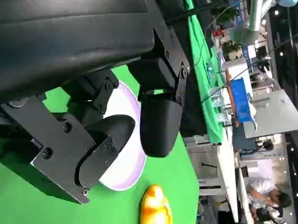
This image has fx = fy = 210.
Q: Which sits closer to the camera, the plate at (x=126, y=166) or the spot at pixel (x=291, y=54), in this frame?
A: The plate at (x=126, y=166)
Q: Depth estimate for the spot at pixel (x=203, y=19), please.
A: 109.3 centimetres
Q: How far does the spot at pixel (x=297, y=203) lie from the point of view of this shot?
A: 390.9 centimetres
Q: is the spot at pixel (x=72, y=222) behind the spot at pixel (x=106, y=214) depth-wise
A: Nope
